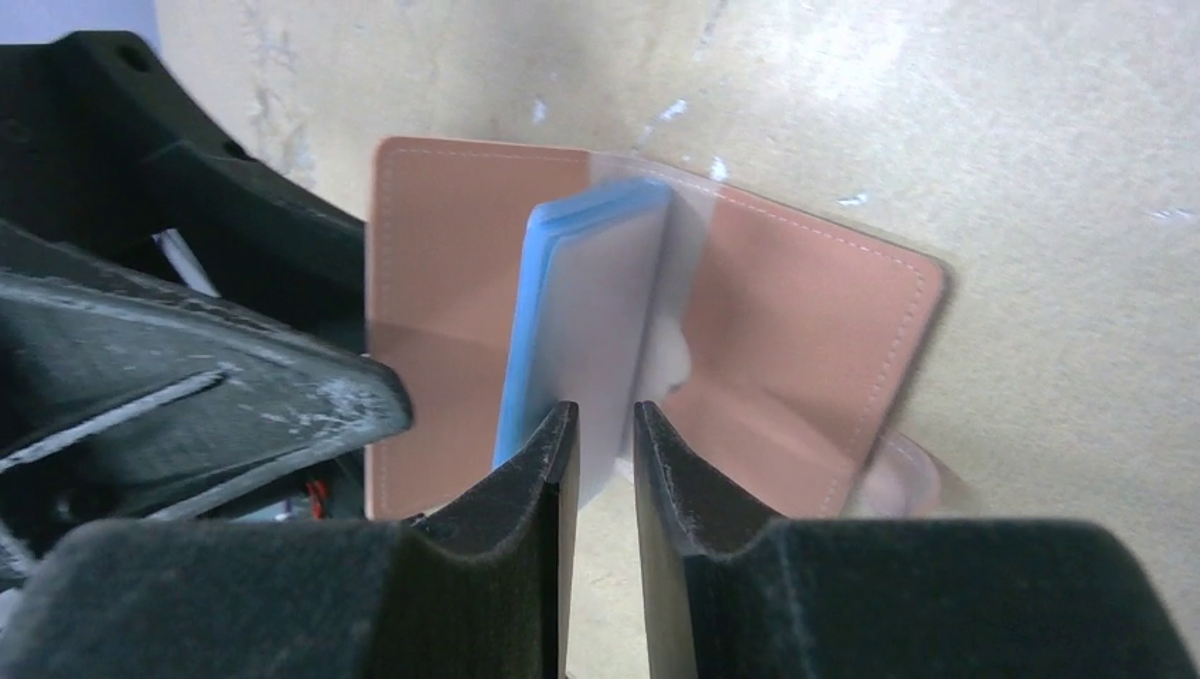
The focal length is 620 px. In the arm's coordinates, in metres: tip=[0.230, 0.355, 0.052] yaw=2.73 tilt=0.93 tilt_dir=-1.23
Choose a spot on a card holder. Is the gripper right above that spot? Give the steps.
Card holder: pixel (793, 300)
Going straight down, the gripper lands at: (704, 373)
Gap right in the picture ≈ 0.026 m
Gap up in the picture ≈ 0.026 m
Picture right, in the arm's axes = (cos(yaw), sin(yaw)) = (cos(2.73), sin(2.73)) = (-0.916, 0.400)
Picture up, in the arm's axes = (-sin(yaw), cos(yaw)) = (-0.400, -0.916)
Move = gap right × picture right + gap up × picture up = 0.026 × (-0.916, 0.400) + 0.026 × (-0.400, -0.916) = (-0.034, -0.013) m
New position = tip + move = (0.230, 0.355) + (-0.034, -0.013) = (0.196, 0.342) m
Length of the move = √((-0.034)² + (-0.013)²) = 0.036 m
Lined up (within 0.02 m)? 0.036 ≥ 0.02, so no
